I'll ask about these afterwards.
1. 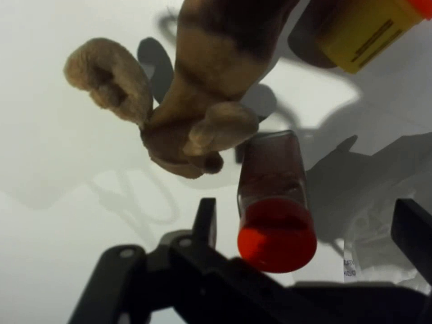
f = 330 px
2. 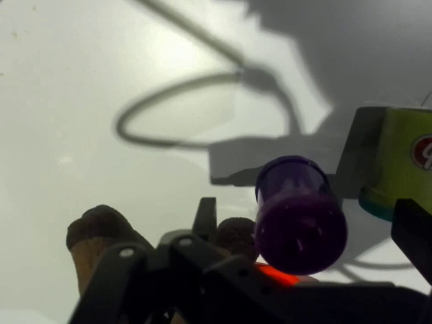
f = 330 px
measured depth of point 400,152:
16.0 cm
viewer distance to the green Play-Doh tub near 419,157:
15.4 cm
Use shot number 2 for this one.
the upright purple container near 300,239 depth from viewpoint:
16.0 cm
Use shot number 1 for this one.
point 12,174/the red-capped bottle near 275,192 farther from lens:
point 12,174
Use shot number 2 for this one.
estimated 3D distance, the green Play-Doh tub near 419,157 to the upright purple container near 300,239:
7.1 cm
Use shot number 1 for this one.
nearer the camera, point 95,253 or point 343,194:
point 343,194
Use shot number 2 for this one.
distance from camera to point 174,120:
20.5 cm
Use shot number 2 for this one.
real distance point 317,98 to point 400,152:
5.5 cm
